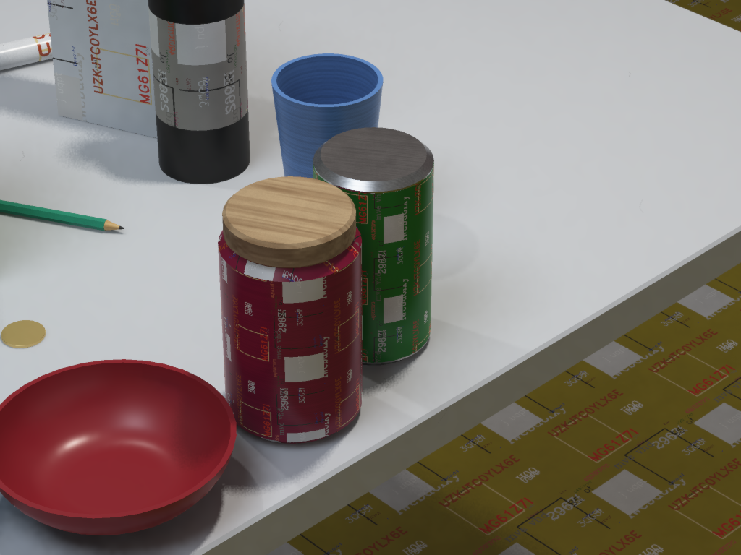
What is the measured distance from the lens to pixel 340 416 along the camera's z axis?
1.088m

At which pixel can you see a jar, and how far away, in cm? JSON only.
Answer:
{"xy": [291, 308], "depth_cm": 103.6}

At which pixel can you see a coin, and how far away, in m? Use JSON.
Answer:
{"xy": [23, 334], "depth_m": 1.172}

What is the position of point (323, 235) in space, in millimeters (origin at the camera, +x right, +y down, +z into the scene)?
(-24, -21, 1025)

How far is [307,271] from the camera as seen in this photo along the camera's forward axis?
1.028m

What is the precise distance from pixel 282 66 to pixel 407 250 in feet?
0.583

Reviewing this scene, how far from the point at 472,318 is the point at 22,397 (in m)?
0.273

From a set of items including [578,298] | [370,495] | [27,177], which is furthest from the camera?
[370,495]

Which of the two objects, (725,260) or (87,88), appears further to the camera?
(87,88)

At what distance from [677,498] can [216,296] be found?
1296mm

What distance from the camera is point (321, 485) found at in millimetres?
1069

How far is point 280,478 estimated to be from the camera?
106.9 cm

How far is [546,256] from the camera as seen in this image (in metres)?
1.243

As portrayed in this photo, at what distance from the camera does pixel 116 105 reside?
1361 millimetres

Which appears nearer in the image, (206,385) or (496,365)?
(206,385)

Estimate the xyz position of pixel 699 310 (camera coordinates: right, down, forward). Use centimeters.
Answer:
(44.0, 4.4, 271.7)

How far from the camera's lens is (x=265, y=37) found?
1.484 m

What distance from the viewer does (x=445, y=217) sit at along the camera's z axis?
128.1cm

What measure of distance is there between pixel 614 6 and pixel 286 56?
0.840 feet
